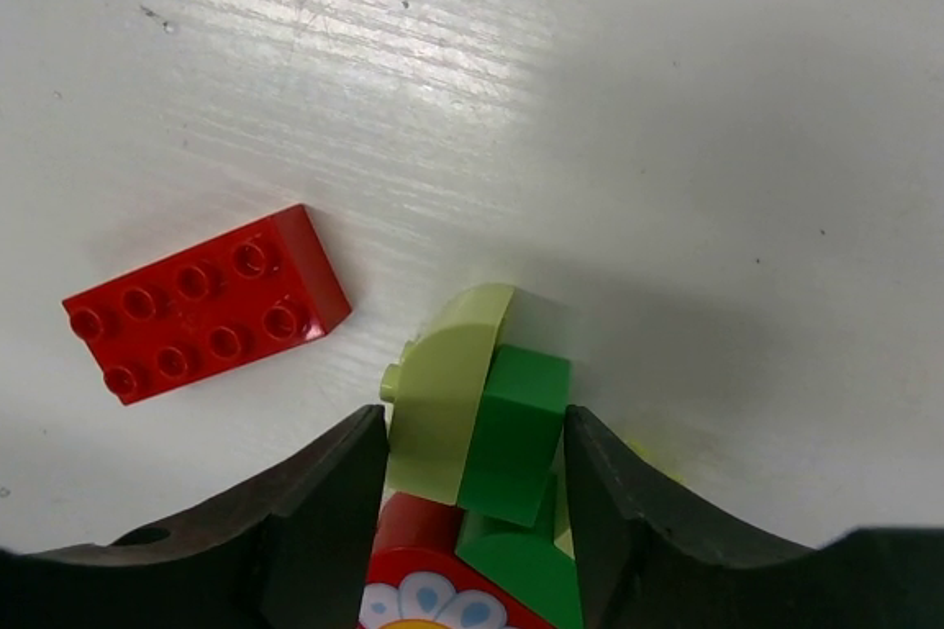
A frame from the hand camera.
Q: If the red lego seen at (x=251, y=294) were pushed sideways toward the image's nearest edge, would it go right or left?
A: left
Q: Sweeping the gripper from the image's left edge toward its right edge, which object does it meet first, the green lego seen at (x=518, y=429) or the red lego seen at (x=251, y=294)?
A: the red lego
